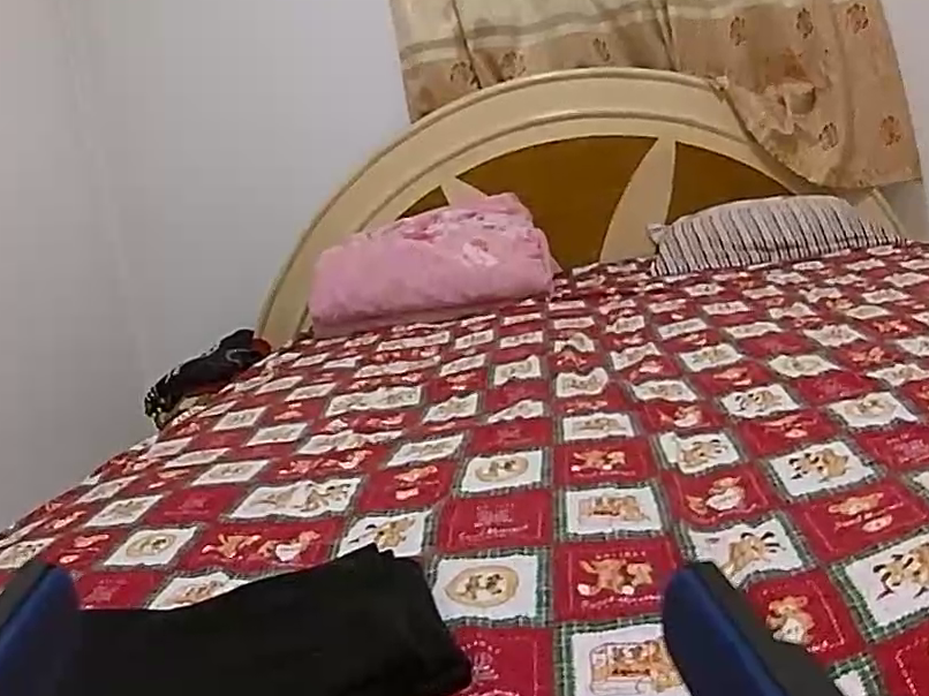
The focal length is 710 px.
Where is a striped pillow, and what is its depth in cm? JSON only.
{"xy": [779, 229], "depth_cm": 136.6}
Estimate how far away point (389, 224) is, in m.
1.93
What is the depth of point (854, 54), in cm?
143.3
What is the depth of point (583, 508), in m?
0.52
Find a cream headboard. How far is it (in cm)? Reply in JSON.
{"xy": [606, 151], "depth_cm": 172.1}
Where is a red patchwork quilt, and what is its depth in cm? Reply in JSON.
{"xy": [818, 416], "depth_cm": 54.8}
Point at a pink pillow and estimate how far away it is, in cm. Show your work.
Pixel: (446, 261)
Opposite edges: (310, 292), (544, 238)
Size in the image = √((544 - 310)² + (292 - 238)²) = 240 px
True size ≈ 55.5 cm
Depth = focal length · true size / size in the image = 710 · 55.5 / 240 = 164.2 cm
